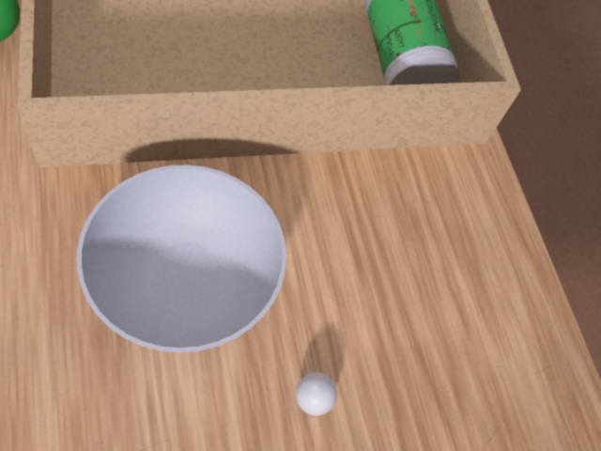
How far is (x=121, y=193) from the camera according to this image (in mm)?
487

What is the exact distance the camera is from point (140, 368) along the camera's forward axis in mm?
473

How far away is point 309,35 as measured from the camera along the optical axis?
2.087ft

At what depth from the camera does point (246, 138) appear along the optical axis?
1.786 feet

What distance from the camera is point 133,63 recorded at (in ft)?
1.944

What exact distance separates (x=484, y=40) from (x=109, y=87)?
321 mm

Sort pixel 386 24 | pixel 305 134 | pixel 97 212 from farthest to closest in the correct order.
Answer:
1. pixel 386 24
2. pixel 305 134
3. pixel 97 212

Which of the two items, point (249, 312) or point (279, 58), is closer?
point (249, 312)

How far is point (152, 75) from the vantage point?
1.933 ft

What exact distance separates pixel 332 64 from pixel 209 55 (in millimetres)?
112

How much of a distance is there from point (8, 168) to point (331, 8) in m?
0.331

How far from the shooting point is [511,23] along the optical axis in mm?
1705

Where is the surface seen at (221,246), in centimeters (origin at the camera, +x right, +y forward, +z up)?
(-6.1, 52.0, -1.6)

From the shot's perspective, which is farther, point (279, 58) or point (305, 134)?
point (279, 58)

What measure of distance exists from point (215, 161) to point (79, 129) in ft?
0.368

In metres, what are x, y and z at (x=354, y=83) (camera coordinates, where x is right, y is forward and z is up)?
(0.049, 0.617, 0.129)

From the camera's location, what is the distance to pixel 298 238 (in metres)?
0.538
